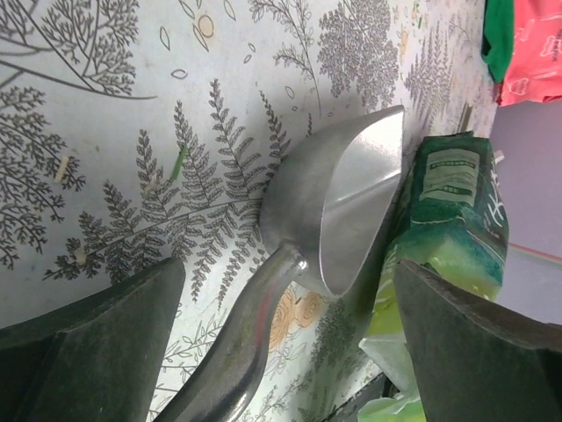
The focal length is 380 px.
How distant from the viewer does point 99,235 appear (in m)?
0.123

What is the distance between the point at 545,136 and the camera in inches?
28.93

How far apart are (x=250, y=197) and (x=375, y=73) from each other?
142 mm

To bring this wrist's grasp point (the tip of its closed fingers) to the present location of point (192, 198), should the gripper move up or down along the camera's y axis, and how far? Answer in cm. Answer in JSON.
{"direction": "up", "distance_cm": 2.5}

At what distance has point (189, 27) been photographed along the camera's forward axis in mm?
133

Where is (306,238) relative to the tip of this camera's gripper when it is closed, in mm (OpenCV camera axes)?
(8, -9, 9)

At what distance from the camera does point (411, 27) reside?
0.291m

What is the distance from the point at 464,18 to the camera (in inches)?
15.96

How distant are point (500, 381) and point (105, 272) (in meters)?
0.117

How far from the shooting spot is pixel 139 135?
0.127 metres

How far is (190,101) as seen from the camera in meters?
0.140

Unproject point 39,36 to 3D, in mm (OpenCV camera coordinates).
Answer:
(-62, -45, 98)

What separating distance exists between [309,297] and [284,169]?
10.6 cm

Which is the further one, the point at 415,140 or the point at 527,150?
the point at 527,150

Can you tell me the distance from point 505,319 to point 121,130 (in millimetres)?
120

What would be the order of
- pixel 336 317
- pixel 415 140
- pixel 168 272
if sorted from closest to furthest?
pixel 168 272, pixel 336 317, pixel 415 140

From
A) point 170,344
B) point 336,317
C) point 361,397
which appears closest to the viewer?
point 170,344

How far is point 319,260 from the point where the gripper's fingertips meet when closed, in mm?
15

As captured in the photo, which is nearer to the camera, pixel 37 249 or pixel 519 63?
pixel 37 249

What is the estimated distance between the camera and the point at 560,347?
0.061 meters

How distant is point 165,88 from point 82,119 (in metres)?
0.031

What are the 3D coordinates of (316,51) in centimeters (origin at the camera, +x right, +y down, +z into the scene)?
(1.9, -8.3, 19.8)

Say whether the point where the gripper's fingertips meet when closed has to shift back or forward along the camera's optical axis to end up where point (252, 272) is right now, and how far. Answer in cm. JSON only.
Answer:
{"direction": "forward", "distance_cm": 4.6}

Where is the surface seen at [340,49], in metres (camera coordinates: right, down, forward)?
(0.034, -0.092, 0.215)

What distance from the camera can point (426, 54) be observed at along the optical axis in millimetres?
335

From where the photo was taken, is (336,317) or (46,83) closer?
(46,83)

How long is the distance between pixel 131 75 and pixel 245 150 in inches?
2.42
